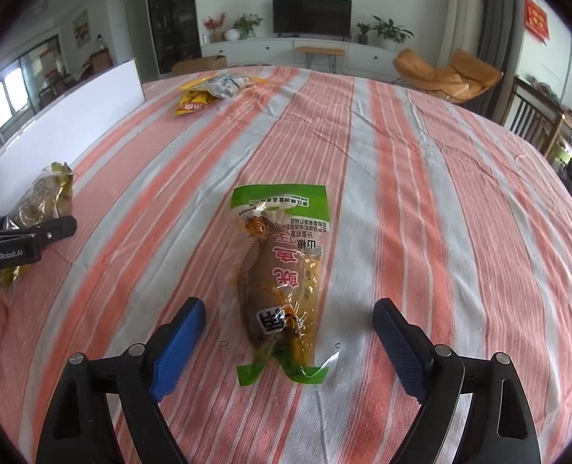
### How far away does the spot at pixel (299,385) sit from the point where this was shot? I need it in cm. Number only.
9.7

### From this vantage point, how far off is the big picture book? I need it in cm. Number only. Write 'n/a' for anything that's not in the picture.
n/a

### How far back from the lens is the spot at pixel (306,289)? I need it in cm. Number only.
10.8

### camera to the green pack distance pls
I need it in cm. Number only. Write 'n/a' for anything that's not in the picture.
10.2

